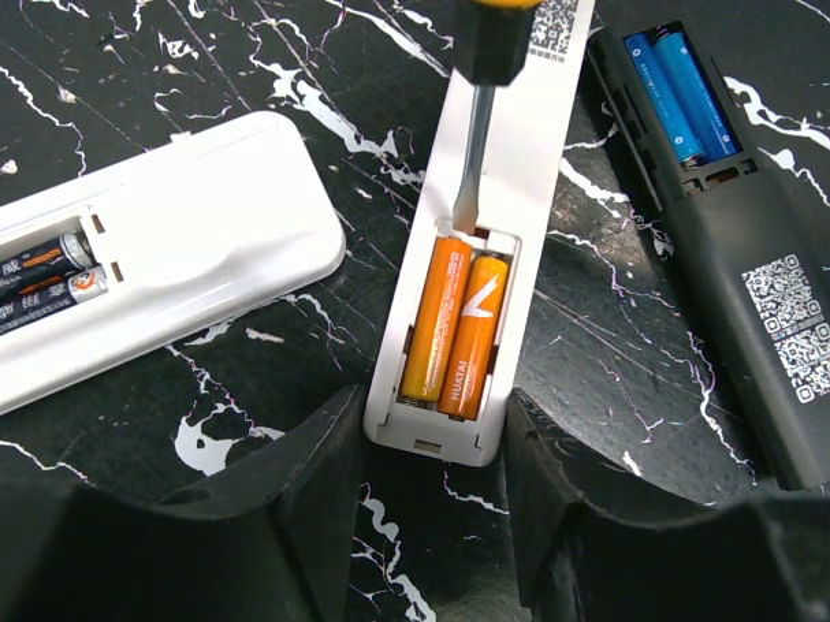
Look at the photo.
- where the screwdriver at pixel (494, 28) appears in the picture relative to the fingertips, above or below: Above
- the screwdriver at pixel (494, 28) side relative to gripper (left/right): Right
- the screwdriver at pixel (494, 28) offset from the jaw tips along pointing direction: 1 centimeter
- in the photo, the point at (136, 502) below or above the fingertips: Below
